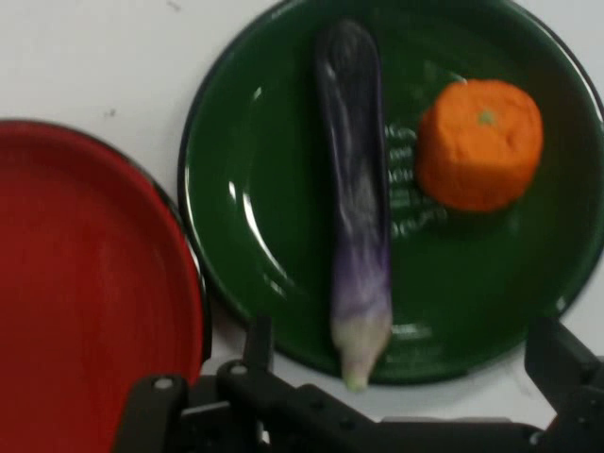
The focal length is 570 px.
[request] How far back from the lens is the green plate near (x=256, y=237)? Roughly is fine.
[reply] 32 cm
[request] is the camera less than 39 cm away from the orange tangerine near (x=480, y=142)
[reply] yes
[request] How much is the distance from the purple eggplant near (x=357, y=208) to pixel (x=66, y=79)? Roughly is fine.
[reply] 21 cm
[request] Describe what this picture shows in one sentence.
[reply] A long purple eggplant and a lumpy orange tangerine-like object sit on a green plate beside a red dish on a white surface, with black gripper parts along the bottom edge.
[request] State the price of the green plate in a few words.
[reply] Can't tell from the photo.
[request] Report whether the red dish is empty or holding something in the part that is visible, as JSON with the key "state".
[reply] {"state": "empty"}
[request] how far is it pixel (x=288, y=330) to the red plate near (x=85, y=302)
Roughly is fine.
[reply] 12 cm
